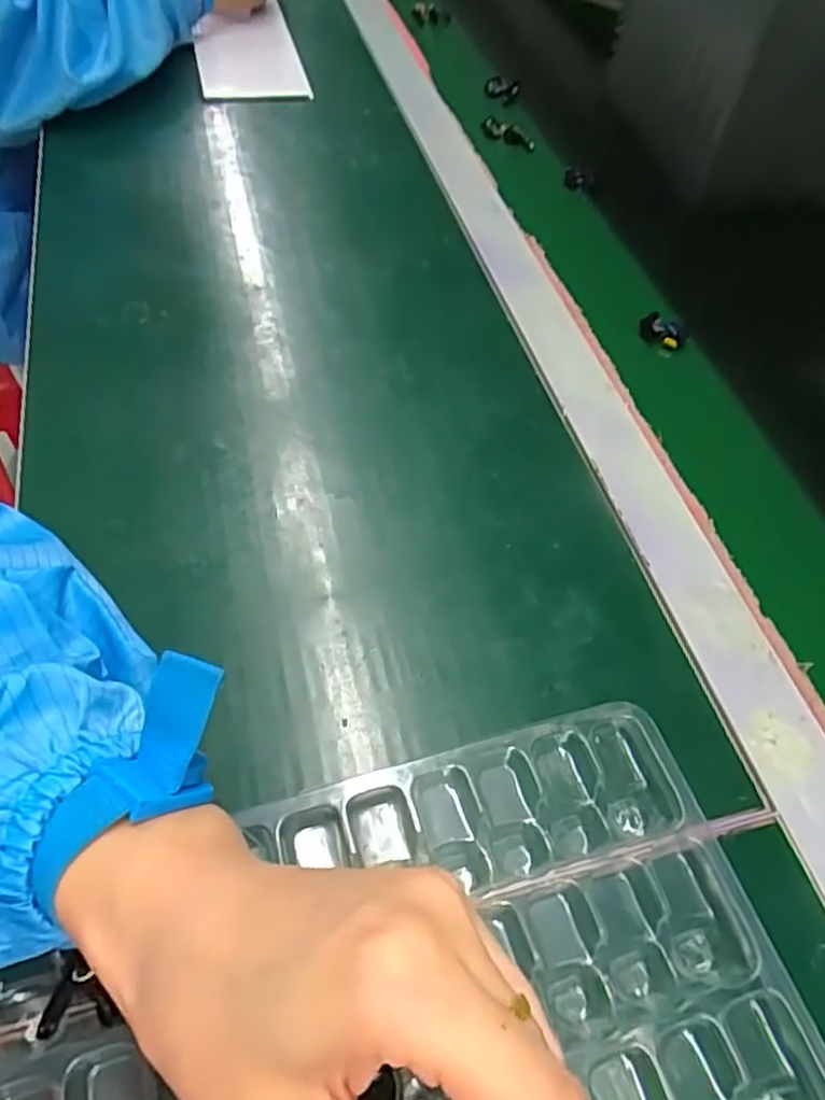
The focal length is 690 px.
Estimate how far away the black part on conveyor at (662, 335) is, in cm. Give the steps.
Edges: (639, 321), (685, 344)
Physical span: about 3.5 cm
Span in the image = sqrt((685 - 639)^2 + (344 - 321)^2) = 51 px
Depth = focal length * physical span / span in the image = 690 * 3.5 / 51 = 47.4 cm
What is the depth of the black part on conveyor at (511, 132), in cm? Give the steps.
Edges: (481, 124), (534, 144)
Physical span: about 5.0 cm
Span in the image = sqrt((534 - 481)^2 + (144 - 124)^2) = 57 px
Depth = focal length * physical span / span in the image = 690 * 5.0 / 57 = 60.5 cm
